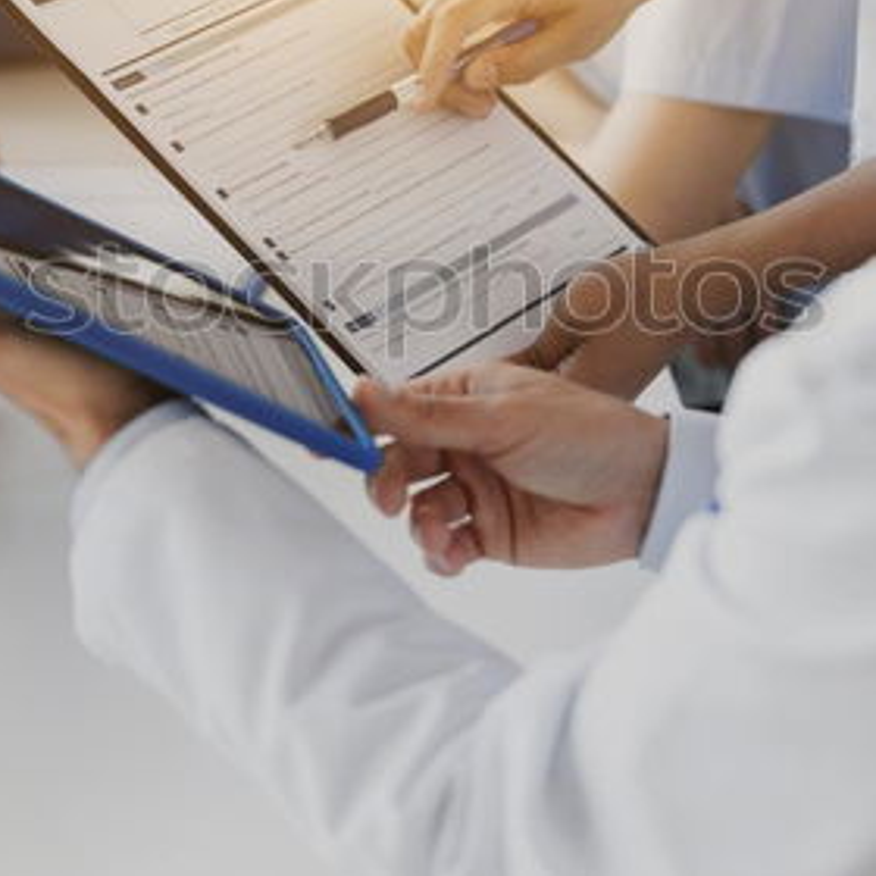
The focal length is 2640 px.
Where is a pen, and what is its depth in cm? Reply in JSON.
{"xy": [411, 89], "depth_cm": 137.1}
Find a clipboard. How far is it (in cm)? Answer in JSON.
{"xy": [120, 86], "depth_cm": 131.1}
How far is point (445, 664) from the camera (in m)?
1.06
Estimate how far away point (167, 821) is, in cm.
116.2
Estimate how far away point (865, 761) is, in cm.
97.3
